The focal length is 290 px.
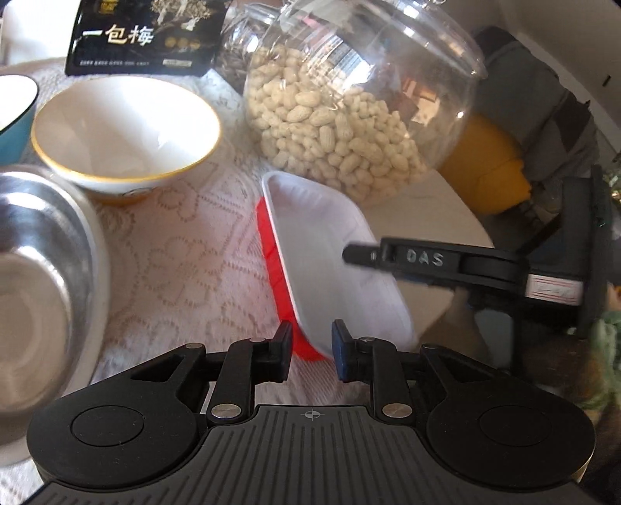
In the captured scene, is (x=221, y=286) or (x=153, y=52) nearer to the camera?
(x=221, y=286)

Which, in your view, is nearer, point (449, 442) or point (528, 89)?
point (449, 442)

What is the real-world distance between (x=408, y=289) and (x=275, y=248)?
189 mm

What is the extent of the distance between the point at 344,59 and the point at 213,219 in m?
0.217

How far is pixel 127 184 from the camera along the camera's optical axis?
13.9 centimetres

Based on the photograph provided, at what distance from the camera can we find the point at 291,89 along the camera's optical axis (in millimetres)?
246

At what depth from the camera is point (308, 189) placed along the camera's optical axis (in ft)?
0.932

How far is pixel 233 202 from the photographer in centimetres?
26.3

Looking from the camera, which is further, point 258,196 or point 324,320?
point 258,196

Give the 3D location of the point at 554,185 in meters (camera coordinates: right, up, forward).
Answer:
(1.140, 0.334, 0.978)

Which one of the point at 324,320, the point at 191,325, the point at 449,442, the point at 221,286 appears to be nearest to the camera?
the point at 449,442

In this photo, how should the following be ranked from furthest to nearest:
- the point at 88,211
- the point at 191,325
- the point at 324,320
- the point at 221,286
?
1. the point at 324,320
2. the point at 221,286
3. the point at 191,325
4. the point at 88,211

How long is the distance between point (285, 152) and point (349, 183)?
0.076m

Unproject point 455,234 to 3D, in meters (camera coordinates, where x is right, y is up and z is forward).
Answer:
(0.278, 0.041, 0.512)

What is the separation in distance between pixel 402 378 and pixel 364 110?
258mm

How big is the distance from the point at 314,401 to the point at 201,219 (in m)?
0.171

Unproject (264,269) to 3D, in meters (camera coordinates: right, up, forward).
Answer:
(-0.039, -0.010, 0.238)

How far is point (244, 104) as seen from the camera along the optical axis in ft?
1.035

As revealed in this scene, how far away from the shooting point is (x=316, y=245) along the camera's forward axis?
0.288 meters

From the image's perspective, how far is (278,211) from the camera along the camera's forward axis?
0.287m

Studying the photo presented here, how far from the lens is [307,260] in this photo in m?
0.270

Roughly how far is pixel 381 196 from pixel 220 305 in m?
0.221

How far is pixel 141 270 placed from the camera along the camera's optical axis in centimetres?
18.1
